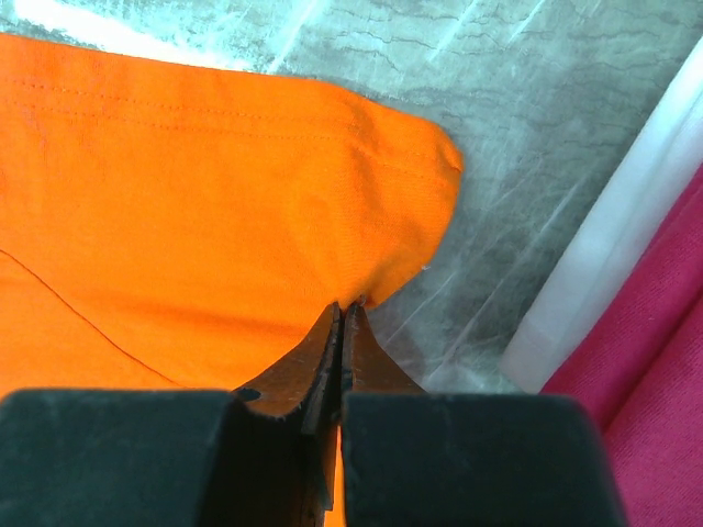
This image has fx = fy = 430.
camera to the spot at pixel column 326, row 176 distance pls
139 millimetres

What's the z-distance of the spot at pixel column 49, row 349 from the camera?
162 millimetres

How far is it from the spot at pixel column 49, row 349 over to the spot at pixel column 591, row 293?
194 millimetres

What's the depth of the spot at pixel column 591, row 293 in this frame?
135 millimetres

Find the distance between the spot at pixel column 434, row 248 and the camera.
144 millimetres

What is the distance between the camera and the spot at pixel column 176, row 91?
139 millimetres

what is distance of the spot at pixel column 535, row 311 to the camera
154 millimetres

